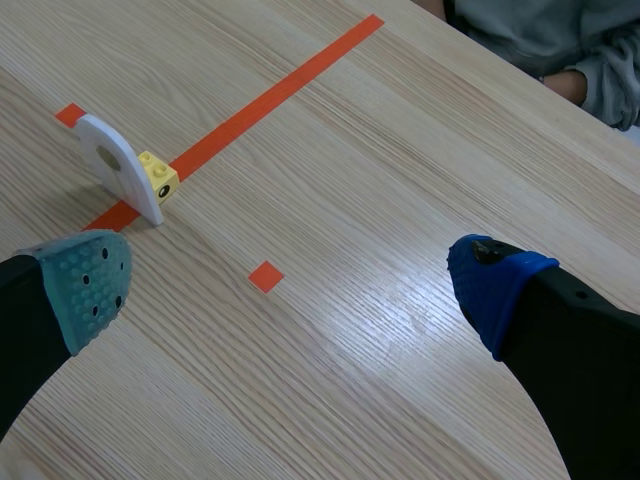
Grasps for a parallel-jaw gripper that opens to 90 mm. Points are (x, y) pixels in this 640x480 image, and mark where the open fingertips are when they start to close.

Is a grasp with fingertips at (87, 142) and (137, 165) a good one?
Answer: No

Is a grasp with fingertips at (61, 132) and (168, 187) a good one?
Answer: Yes

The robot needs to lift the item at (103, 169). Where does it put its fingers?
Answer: [[99, 197], [137, 127]]

